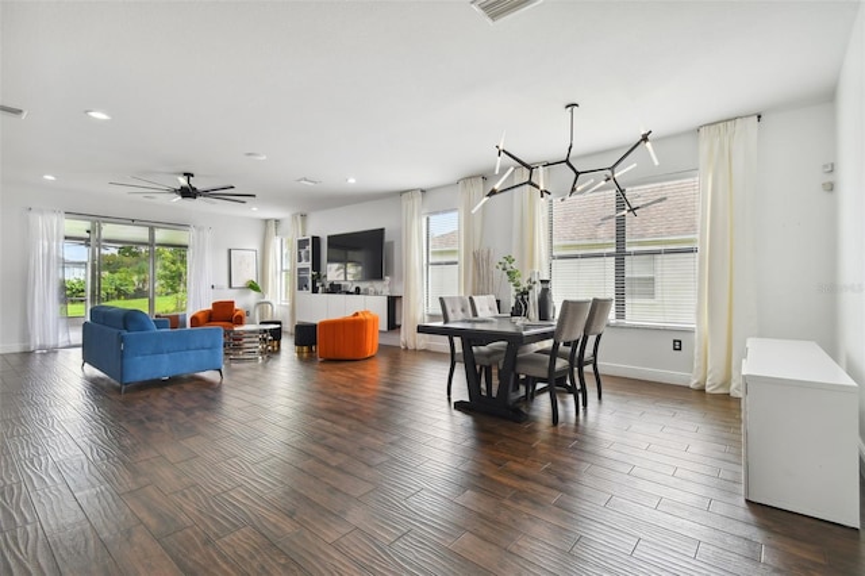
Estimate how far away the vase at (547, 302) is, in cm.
389.6
